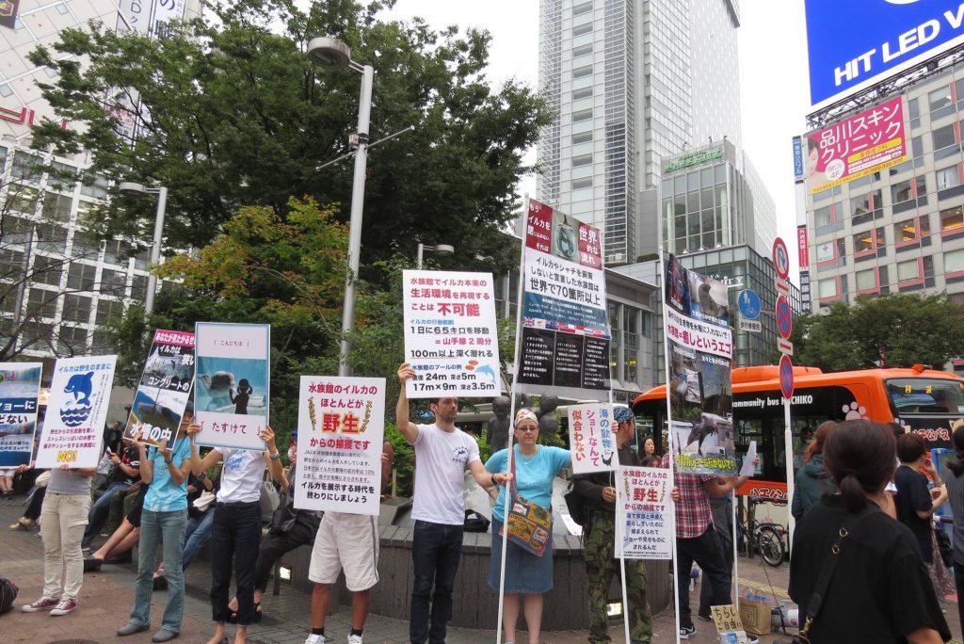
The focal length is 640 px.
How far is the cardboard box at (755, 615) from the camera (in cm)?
588.3
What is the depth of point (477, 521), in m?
6.238
